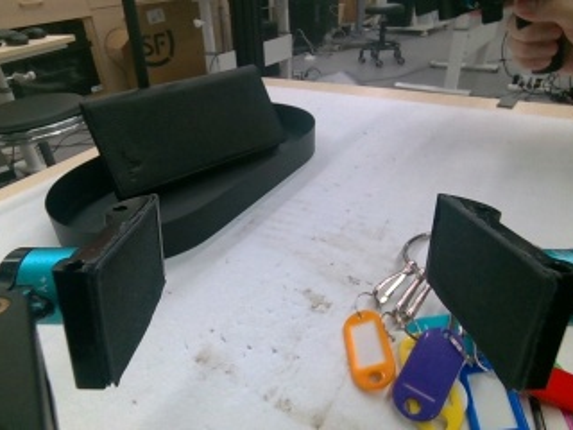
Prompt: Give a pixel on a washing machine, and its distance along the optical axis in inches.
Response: No washing machine visible

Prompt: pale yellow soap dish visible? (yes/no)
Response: No

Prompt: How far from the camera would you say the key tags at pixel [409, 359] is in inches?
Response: 7.5

